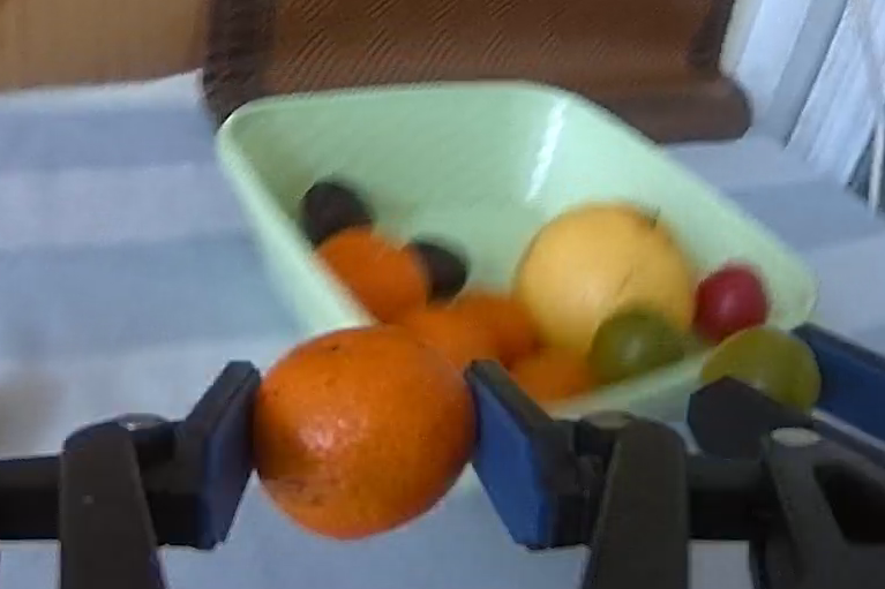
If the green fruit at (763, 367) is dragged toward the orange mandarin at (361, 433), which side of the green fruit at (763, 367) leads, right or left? left
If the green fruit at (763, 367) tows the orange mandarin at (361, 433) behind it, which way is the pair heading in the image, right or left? right
